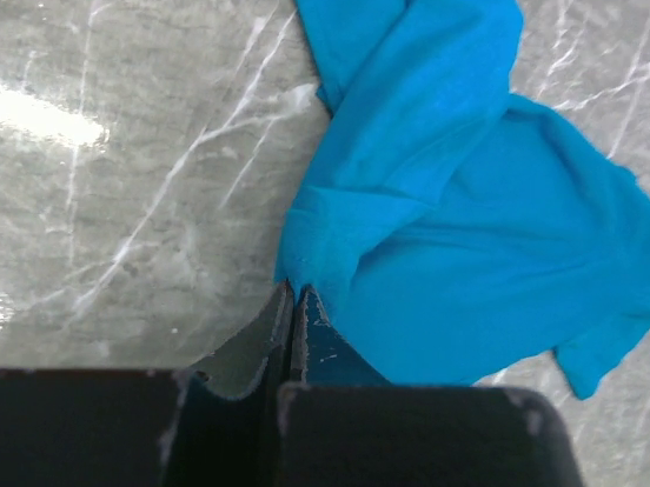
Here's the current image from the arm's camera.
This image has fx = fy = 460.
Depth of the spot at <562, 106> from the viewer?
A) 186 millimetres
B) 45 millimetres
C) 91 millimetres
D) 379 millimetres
D
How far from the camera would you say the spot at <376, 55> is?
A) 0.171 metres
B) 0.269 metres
B
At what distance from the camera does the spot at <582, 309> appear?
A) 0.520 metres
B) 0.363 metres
B
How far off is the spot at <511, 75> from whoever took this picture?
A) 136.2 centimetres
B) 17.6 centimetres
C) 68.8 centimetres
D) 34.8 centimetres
D
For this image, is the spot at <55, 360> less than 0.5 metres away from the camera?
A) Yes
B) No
A
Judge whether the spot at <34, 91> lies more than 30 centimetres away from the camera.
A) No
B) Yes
A
